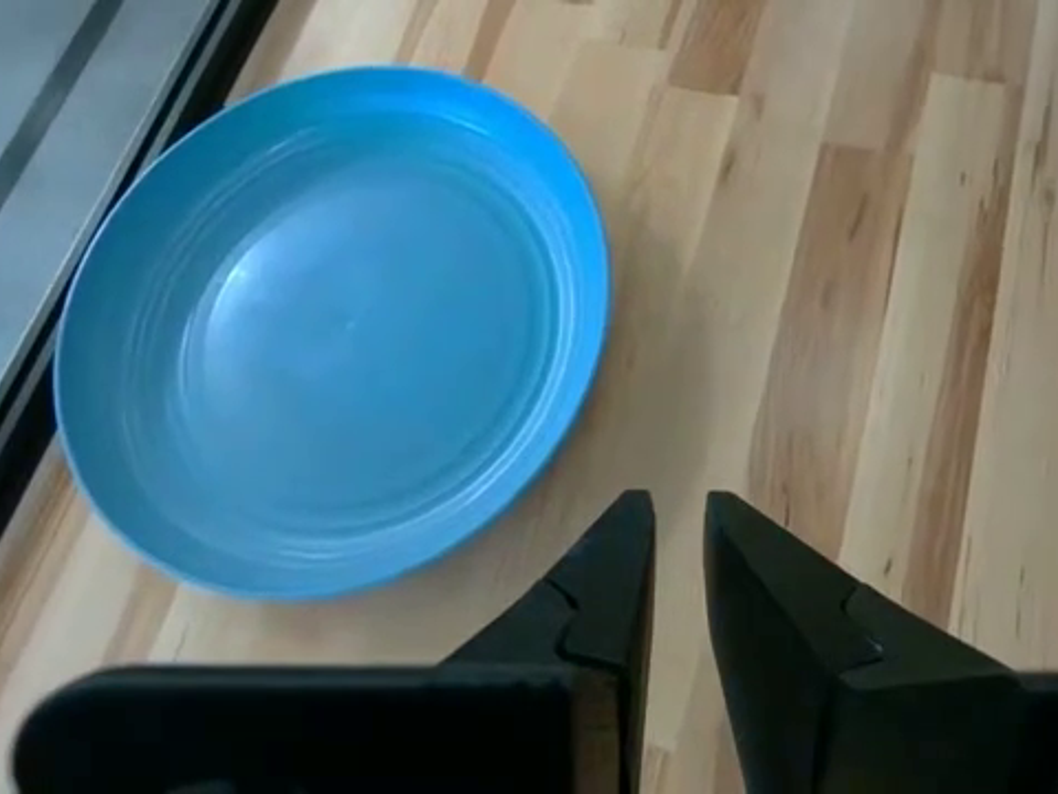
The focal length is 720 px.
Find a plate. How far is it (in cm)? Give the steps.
Position in the image: (333, 338)
Endpoints: (125, 539), (539, 124)
Size in pixels = sqrt((539 - 125)^2 + (539 - 124)^2) = 586 px
Physical size: about 24.5 cm
Depth = focal length * physical size / size in pixels = 720 * 24.5 / 586 = 30.1 cm
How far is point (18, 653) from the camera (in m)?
0.305
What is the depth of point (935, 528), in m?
0.280
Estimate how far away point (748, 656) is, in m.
0.081
